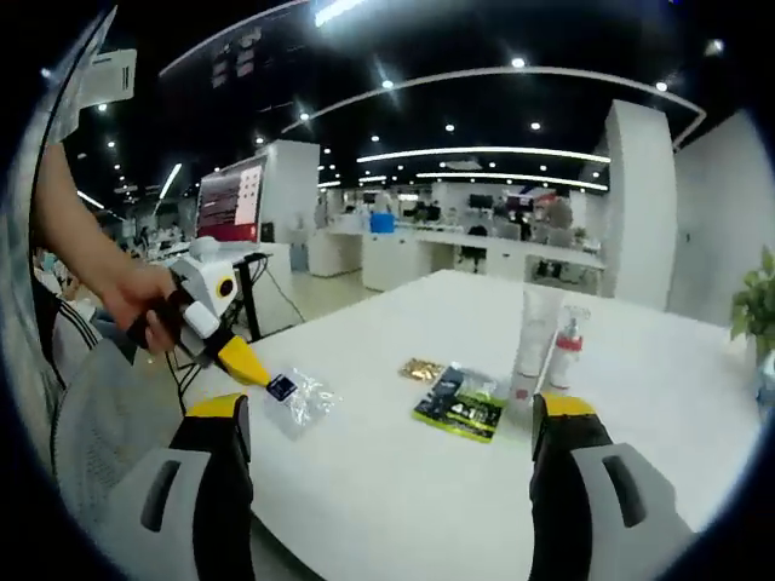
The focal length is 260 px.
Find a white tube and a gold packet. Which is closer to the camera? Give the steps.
White tube: at (534, 333), depth ≈ 28.1 cm
Gold packet: at (422, 370), depth ≈ 43.9 cm
Compare the depths: 28.1 < 43.9
Closer: white tube
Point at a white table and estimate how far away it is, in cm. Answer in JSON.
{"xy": [363, 484], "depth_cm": 21.6}
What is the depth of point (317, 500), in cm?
18.8
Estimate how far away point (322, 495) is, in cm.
19.6
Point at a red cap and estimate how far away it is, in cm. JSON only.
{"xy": [564, 344], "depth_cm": 26.1}
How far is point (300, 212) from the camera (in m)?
4.49
